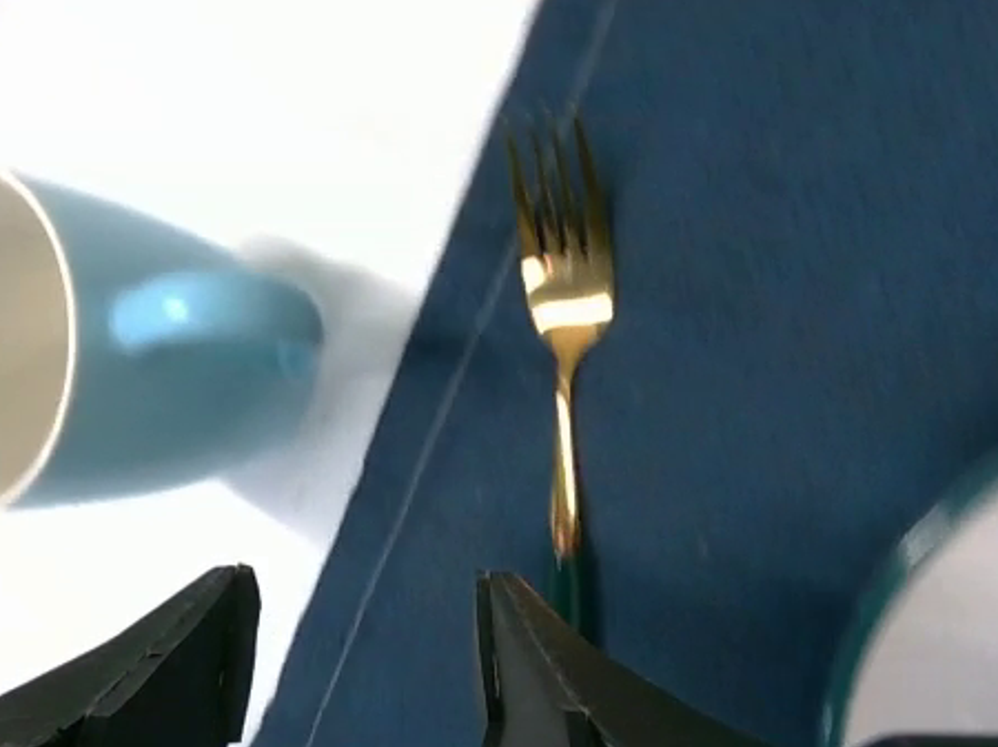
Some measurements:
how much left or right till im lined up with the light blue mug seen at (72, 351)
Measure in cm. left 6.1
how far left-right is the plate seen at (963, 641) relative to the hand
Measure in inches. right 4.9
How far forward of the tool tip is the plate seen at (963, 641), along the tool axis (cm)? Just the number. 0.9
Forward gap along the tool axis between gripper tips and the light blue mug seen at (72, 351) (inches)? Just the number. 2.1
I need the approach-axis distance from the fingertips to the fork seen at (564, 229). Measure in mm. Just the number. 113
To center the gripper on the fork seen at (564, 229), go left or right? right
